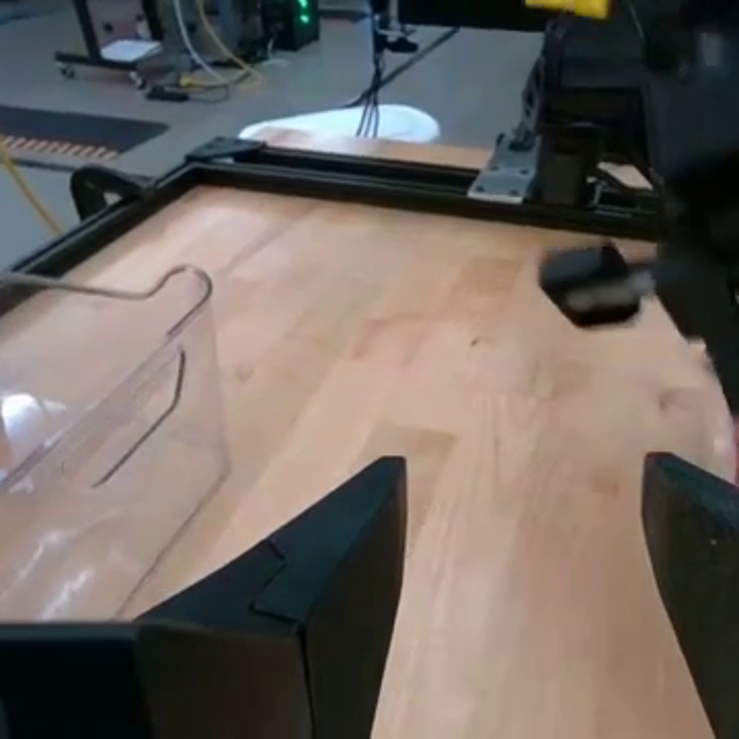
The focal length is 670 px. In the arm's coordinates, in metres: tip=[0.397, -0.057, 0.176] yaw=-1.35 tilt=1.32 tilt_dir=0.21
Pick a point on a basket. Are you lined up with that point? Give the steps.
Basket: pixel (111, 462)
Going straight down, the gripper lands: below the image
Gap right in the image ≈ -0.145 m
Gap up in the image ≈ 0.113 m
Image right, in the arm's axes = (cos(yaw), sin(yaw)) = (cos(-1.35), sin(-1.35)) = (0.219, -0.976)
Image up, in the arm's axes = (-sin(yaw), cos(yaw)) = (0.976, 0.219)
Move = gap right · image right + gap up · image up = -0.145 · (0.219, -0.976) + 0.113 · (0.976, 0.219) = (0.079, 0.166) m
New position = tip + move = (0.397, -0.057) + (0.079, 0.166) = (0.476, 0.109) m
Distance to move = √(0.079² + 0.166²) = 0.184 m
Lined up (within 0.02 m)? 0.184 ≥ 0.02, so no
